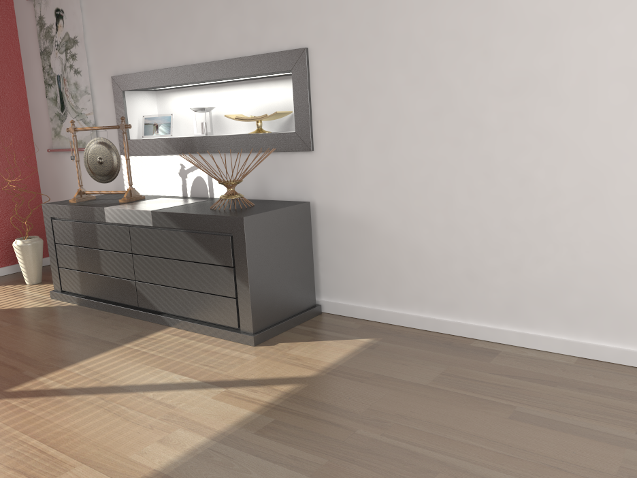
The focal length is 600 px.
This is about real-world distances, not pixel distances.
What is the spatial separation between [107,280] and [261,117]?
1.28 metres

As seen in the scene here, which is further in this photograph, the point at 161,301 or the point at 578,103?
the point at 161,301

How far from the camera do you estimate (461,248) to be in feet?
8.95

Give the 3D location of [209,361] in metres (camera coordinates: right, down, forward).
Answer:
(-0.48, 0.54, 2.66)

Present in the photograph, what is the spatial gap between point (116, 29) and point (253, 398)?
271 cm

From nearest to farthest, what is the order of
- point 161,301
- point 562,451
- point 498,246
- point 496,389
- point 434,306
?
1. point 562,451
2. point 496,389
3. point 498,246
4. point 434,306
5. point 161,301

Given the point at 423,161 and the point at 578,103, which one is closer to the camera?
the point at 578,103

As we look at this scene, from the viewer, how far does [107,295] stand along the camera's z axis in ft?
11.4

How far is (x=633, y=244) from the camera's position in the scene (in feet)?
7.57

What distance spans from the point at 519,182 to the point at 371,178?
71cm

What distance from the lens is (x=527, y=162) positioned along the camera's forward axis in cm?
248

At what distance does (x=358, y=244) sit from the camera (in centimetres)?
305

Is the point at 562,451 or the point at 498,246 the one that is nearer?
the point at 562,451

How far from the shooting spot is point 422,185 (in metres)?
2.78

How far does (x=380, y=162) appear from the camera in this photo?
114 inches

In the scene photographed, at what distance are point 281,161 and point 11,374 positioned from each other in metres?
1.65

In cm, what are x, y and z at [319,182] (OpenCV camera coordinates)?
(1, -29, 312)

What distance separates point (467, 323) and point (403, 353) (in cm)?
36

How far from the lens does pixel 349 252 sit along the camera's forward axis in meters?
3.09

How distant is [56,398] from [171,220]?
1013 millimetres

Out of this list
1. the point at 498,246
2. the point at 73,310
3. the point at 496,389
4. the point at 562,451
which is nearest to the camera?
the point at 562,451

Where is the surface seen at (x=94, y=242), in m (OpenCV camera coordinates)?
(-1.28, 0.02, 3.44)

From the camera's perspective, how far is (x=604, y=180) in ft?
7.63
